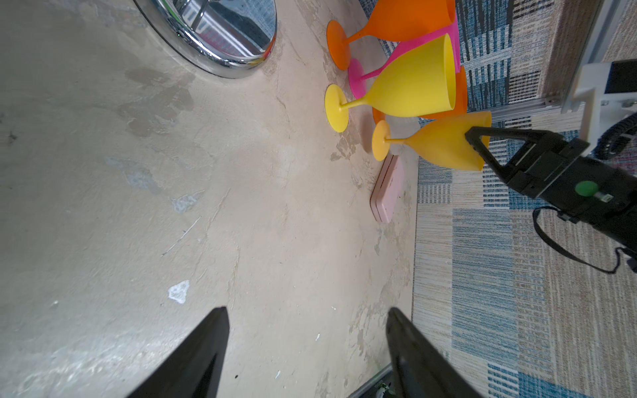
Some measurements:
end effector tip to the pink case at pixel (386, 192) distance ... 42 centimeters
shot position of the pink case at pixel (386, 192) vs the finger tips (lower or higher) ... higher
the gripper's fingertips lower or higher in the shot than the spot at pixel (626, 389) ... higher
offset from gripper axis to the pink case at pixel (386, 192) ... right 17 centimeters, down 12 centimeters
